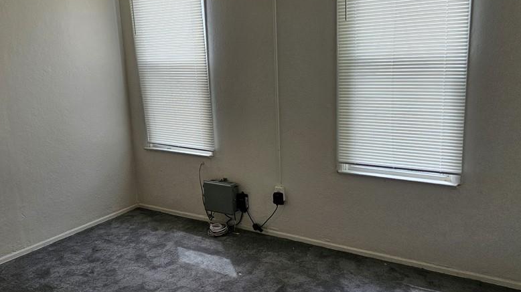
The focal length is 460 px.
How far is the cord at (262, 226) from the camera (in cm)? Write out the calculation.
Edges: (275, 201), (254, 230)
Real size ≈ 30.4 cm
Apparent size = √((275 - 254)² + (230 - 201)²) = 36 px
Distance from the camera = focal length · real size / apparent size = 460 · 30.4 / 36 = 388.4 cm
